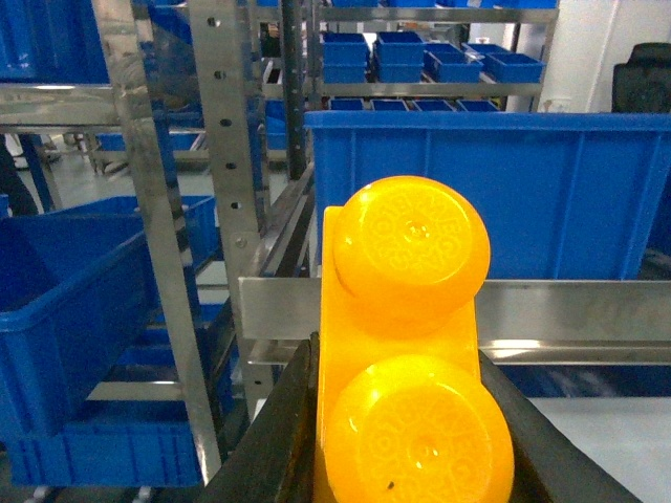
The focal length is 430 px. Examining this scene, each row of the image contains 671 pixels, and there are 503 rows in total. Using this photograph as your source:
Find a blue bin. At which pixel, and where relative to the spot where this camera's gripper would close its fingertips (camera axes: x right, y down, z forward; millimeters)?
(63, 304), offset (-348, 30, 402)

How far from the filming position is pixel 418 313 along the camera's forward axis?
7.0 centimetres

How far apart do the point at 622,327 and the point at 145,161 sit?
1.755 feet

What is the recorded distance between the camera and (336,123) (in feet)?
1.217

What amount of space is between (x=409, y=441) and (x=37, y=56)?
1.882ft

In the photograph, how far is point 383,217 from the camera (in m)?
0.070

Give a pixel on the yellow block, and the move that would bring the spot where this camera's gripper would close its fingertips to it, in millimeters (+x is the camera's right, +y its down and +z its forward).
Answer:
(411, 346), offset (3, -7, -25)

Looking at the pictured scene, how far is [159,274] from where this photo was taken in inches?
20.74

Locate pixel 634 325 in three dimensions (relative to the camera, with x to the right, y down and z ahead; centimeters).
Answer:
(30.1, 6.7, 43.4)

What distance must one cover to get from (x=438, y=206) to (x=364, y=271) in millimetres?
17

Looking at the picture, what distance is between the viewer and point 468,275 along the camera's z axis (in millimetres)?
67

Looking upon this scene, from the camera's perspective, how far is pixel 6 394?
46.5 centimetres

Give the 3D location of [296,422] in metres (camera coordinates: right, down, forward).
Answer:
(-0.008, 0.025, 0.065)

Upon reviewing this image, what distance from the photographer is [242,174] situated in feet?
1.619

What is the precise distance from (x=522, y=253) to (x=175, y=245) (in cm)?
38.9

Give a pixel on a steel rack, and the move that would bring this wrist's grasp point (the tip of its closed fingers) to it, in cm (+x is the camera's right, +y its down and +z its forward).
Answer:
(225, 190), offset (-15.2, -10.8, 40.3)

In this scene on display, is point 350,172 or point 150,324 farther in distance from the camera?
point 150,324

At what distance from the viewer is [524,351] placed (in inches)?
17.68

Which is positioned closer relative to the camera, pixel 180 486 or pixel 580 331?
pixel 580 331

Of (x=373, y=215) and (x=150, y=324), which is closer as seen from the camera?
(x=373, y=215)
